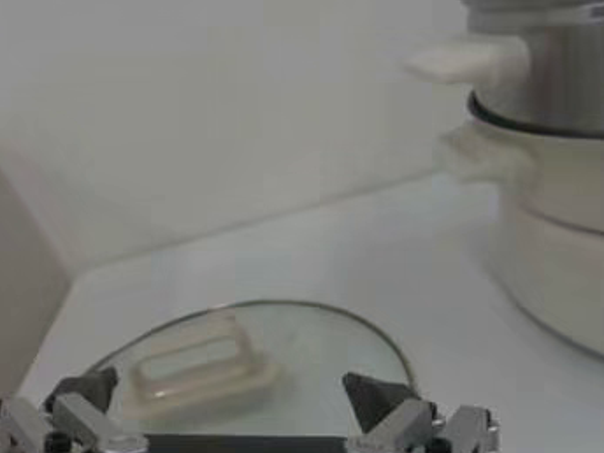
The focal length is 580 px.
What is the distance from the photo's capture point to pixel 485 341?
1.375 feet

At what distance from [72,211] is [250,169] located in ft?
0.743

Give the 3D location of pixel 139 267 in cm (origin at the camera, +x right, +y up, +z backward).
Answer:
(-19.4, -4.9, -66.9)

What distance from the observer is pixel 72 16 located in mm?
605

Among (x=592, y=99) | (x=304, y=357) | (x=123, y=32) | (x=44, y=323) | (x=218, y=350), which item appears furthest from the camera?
(x=44, y=323)

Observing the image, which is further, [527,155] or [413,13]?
[413,13]

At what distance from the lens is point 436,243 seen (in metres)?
0.558

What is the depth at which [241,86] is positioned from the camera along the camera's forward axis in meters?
0.651

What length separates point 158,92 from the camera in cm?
64.3

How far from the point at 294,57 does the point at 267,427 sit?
41.3 cm

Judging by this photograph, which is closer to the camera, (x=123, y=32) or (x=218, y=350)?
(x=218, y=350)

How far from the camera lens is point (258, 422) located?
0.390 metres

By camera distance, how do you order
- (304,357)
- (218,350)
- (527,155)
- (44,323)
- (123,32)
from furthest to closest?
(44,323) → (123,32) → (304,357) → (218,350) → (527,155)

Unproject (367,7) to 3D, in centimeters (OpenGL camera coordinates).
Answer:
(6.7, 23.1, -63.4)

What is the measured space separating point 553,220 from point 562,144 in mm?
57

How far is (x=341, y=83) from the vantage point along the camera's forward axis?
661 mm

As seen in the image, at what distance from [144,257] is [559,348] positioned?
18.27 inches

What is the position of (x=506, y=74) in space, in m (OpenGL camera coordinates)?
(0.105, 0.080, -0.325)

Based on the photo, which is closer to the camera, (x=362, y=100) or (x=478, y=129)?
(x=478, y=129)

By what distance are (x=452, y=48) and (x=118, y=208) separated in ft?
1.531

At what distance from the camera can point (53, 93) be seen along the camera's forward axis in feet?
2.071

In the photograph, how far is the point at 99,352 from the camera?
0.512 m

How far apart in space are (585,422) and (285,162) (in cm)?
42.9
